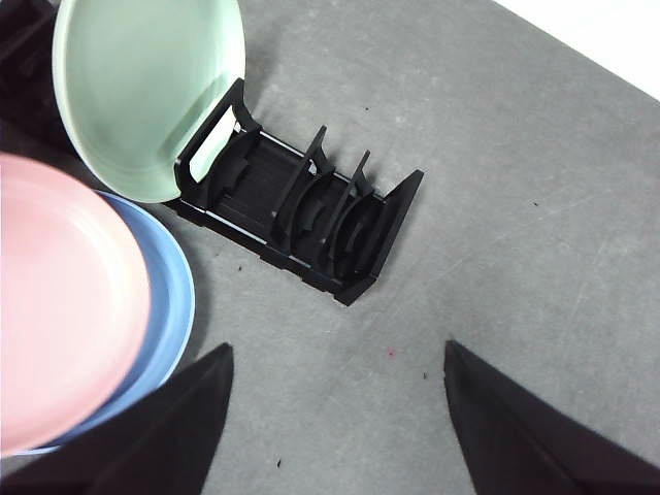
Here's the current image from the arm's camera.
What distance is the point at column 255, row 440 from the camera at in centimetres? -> ~36.6 cm
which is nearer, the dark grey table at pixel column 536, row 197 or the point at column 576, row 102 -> The dark grey table at pixel column 536, row 197
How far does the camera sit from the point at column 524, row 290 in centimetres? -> ~49.1 cm
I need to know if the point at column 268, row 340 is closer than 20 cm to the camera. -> No
